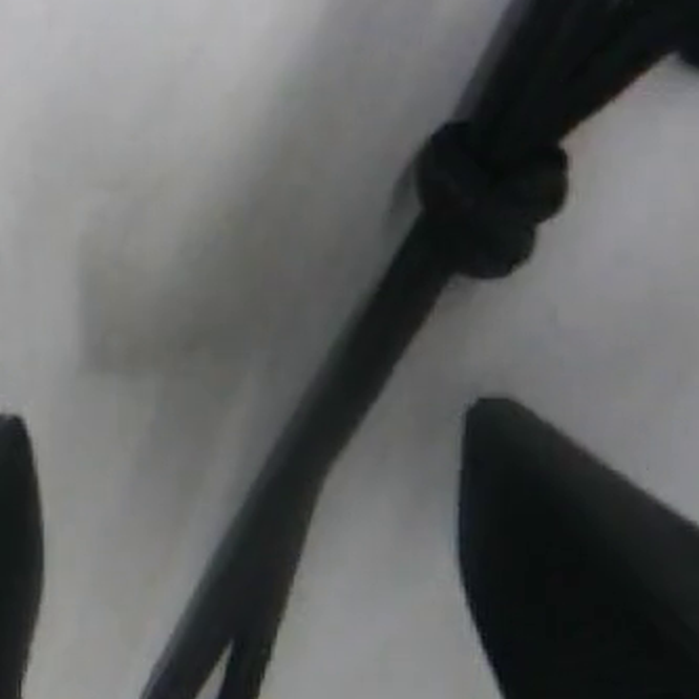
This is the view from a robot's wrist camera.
> Is the target, the small knot at [488, 213], left or right of where the fingers are?
right
> Measure how far the small knot at [488, 213] sits above or below the gripper's centerline in the wrist view. Roughly is fine. Spell it out.
up: thirty-four millimetres
> Along the gripper's forward direction, how far do the fingertips have left to the small knot at [488, 213]? Roughly is fine. Spell it out.
thirteen millimetres
